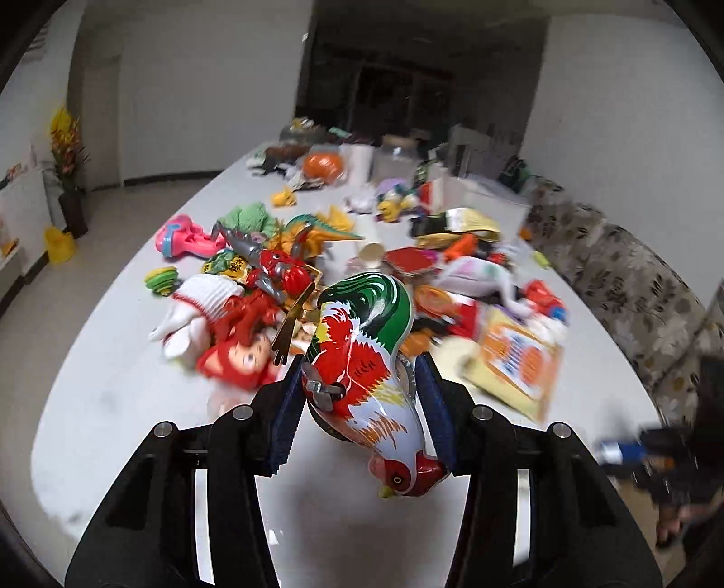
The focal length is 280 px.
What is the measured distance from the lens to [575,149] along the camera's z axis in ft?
4.28

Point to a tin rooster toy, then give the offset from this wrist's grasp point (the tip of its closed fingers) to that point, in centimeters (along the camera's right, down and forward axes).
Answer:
[362, 344], offset (0.0, -1.6, -3.0)

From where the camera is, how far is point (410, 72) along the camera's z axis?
13.381 ft

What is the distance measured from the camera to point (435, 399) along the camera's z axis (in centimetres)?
8.3

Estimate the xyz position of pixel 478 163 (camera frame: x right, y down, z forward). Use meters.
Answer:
(1.526, -1.720, 3.197)

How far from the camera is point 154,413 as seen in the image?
161mm

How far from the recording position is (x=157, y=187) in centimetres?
239.5

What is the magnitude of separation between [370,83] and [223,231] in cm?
549.7

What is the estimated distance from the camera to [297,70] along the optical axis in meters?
2.17

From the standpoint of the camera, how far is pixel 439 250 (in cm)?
43.7

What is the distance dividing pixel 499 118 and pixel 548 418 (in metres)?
4.53

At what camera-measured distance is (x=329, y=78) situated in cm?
369.2

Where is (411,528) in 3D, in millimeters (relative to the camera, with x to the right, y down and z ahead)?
(32, 160, 137)

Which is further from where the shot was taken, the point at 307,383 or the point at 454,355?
the point at 454,355

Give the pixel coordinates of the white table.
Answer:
[113,385]

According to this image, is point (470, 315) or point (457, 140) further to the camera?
point (457, 140)

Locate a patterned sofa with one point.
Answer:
[634, 281]

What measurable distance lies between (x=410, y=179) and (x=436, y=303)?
0.48 meters

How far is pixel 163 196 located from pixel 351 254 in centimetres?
288.6

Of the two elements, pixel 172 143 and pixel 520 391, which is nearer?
pixel 520 391
